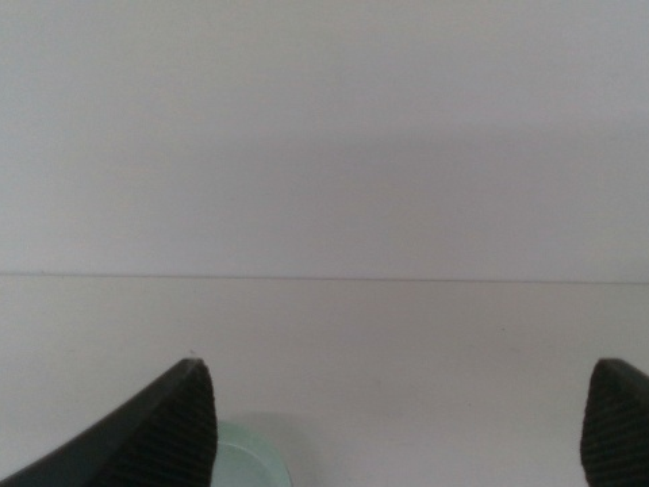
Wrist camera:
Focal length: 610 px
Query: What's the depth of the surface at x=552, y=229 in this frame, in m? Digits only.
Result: 0.575
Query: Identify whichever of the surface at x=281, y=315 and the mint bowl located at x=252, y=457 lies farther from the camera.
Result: surface at x=281, y=315
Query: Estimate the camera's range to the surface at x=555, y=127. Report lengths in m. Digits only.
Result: 0.514
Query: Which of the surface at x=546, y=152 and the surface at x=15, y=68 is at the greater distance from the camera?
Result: surface at x=15, y=68
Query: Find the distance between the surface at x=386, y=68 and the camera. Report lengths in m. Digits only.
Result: 0.516
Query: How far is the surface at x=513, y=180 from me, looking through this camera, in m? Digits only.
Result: 0.553
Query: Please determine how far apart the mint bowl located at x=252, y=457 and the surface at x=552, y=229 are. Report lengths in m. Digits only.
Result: 0.343
